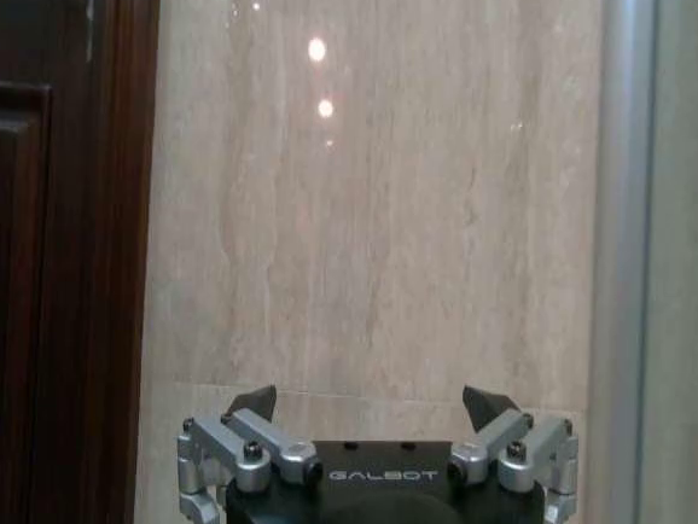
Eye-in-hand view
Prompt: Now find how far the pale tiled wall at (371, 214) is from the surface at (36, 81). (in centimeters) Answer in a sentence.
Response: The vector from the surface at (36, 81) to the pale tiled wall at (371, 214) has a length of 48.3 centimeters.

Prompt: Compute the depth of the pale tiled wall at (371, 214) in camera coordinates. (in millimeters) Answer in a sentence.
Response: From where the picture was taken, the pale tiled wall at (371, 214) is about 446 millimeters away.

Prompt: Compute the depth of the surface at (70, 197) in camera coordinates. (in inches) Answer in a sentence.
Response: Relative to the camera, the surface at (70, 197) sits at a depth of 20.9 inches.

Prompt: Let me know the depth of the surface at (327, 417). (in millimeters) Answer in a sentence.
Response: The distance between the lens and the surface at (327, 417) is 437 millimeters.

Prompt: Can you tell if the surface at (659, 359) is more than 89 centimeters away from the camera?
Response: No.

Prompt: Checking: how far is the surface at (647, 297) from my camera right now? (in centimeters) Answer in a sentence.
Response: Seen from the camera, the surface at (647, 297) lies at a depth of 41.3 centimeters.

